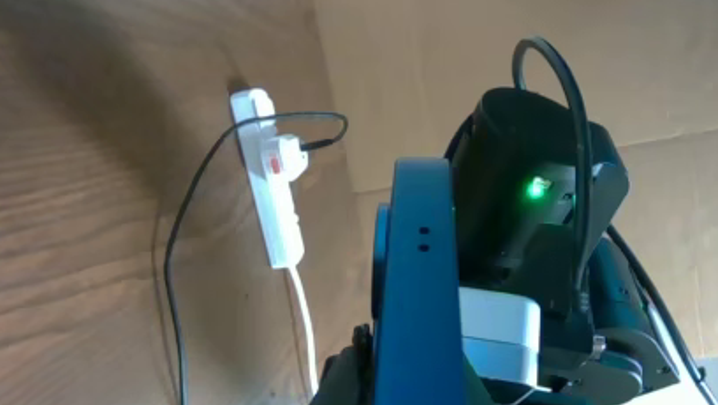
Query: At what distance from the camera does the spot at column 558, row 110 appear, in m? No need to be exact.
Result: 0.25 metres, roughly.
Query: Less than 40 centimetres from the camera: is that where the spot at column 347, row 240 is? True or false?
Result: false
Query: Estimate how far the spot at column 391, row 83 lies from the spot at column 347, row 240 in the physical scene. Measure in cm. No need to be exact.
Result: Around 29 centimetres.
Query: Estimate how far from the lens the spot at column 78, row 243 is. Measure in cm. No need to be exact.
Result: I'd say 39 centimetres.
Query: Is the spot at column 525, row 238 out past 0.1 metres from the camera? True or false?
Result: true
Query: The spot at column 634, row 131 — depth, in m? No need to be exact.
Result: That's 0.93 metres.
